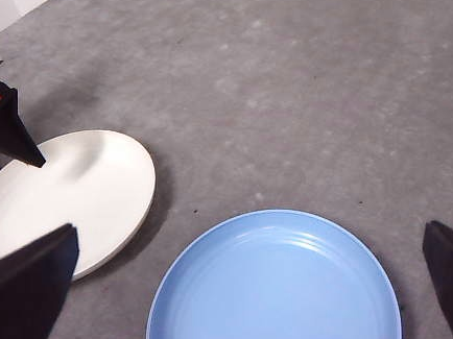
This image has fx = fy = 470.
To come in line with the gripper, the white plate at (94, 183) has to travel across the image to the right.
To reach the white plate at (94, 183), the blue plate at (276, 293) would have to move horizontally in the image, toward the left.
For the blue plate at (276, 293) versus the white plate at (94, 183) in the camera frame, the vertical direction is down.
